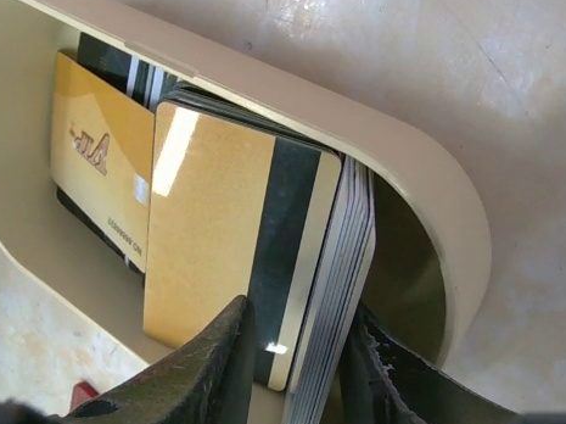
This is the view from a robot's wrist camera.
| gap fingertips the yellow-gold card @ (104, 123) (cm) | 9.7 |
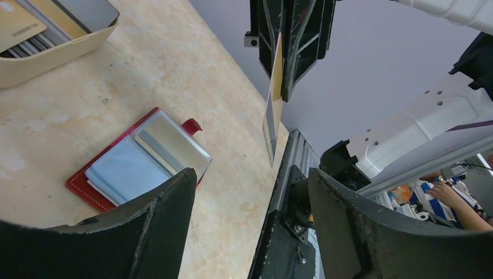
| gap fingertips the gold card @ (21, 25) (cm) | 23.7 |
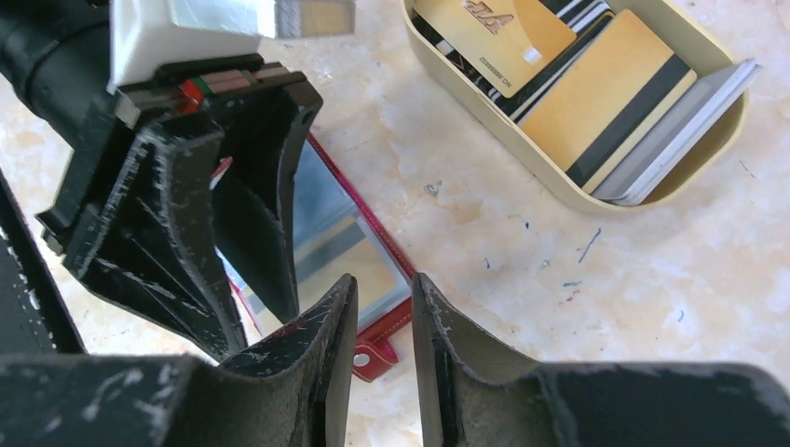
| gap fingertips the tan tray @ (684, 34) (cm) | 20.1 |
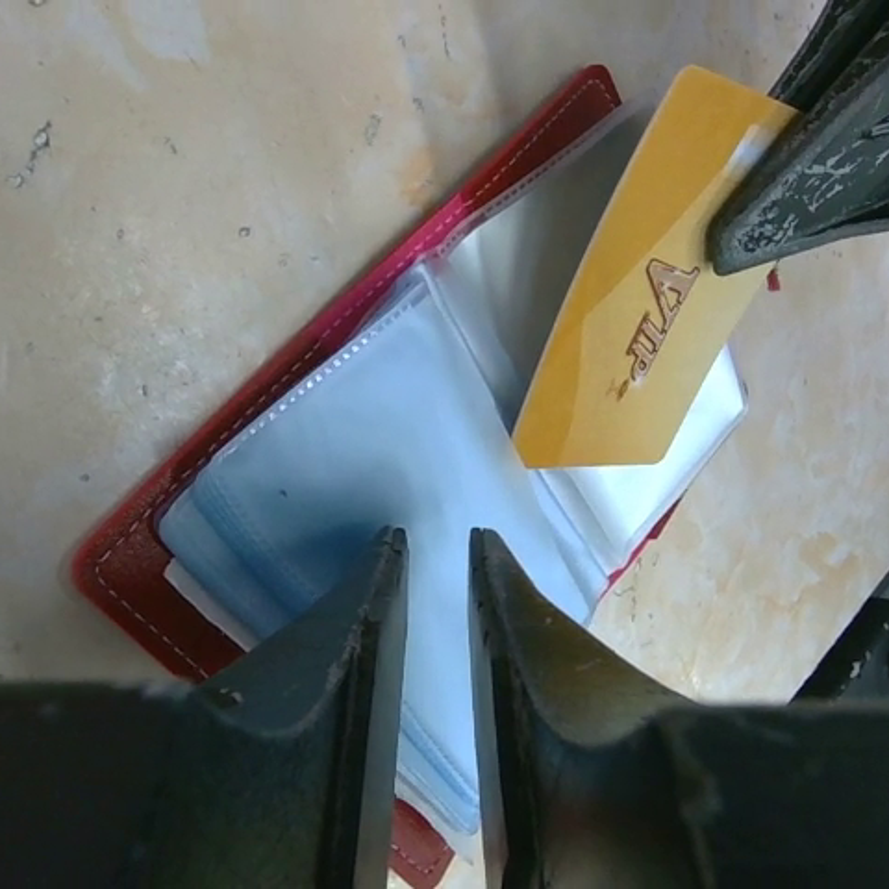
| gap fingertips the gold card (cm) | 6.9 |
